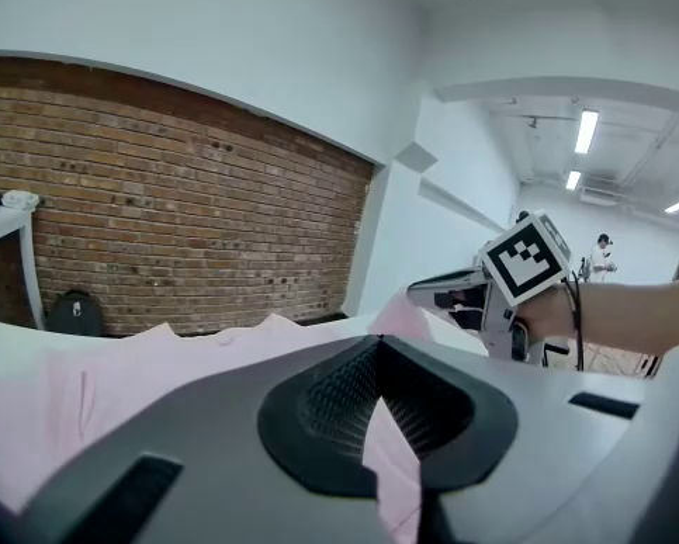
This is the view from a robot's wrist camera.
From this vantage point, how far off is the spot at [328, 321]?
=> about 189.7 cm
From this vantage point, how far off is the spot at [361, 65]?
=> about 100.6 cm
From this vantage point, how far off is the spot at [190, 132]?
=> about 83.9 cm
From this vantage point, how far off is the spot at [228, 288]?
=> about 129.1 cm
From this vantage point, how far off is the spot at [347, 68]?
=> about 97.6 cm
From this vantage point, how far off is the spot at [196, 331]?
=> about 125.4 cm
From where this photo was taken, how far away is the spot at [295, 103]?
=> about 94.4 cm
